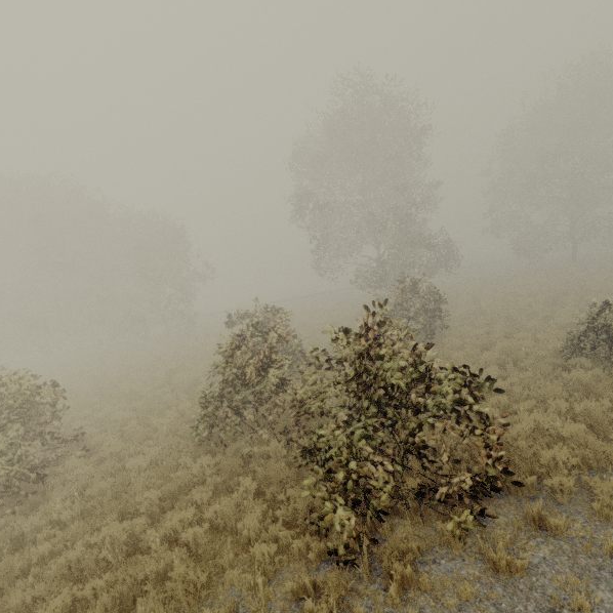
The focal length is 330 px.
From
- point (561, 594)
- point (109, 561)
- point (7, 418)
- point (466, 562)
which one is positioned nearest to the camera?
point (561, 594)

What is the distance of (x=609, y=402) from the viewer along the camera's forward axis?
26.7 ft

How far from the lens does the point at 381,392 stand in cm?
501

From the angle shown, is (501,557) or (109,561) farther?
(109,561)

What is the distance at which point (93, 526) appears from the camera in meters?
6.75

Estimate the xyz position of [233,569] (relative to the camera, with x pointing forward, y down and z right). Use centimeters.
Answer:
(559, 444, -125)

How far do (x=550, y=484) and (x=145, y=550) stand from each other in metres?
7.37

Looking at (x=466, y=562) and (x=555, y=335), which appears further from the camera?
(x=555, y=335)

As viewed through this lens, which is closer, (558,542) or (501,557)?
(501,557)

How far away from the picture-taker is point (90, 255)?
27.7m

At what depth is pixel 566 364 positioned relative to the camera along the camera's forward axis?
1079 cm

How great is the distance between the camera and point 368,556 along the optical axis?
5.29 m

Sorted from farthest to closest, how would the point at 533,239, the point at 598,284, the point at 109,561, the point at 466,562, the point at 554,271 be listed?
the point at 533,239, the point at 554,271, the point at 598,284, the point at 109,561, the point at 466,562

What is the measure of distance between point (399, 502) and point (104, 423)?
1114 cm

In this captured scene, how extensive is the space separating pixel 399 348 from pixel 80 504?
8.57 metres

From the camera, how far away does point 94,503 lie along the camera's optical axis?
776 cm

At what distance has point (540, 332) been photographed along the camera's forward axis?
48.6 ft

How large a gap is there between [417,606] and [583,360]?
31.3 feet

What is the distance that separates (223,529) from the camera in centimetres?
655

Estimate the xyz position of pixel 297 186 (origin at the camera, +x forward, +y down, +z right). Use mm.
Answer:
(29332, -10857, -824)

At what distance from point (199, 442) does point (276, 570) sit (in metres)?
4.26
